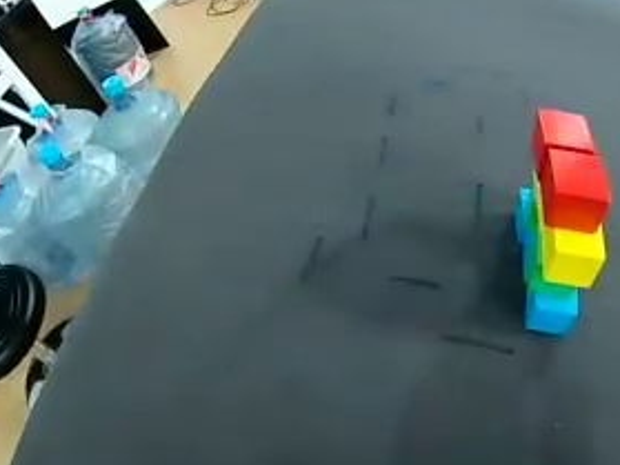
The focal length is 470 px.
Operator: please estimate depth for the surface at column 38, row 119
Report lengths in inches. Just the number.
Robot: 47.7
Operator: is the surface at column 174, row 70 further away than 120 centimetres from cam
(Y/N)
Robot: Y
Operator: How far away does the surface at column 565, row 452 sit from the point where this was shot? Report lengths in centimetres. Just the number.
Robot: 23.3
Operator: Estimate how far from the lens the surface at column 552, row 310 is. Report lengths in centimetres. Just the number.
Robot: 26.1
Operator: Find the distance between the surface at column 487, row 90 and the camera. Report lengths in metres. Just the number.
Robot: 0.435
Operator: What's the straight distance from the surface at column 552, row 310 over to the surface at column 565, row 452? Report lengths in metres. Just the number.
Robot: 0.086
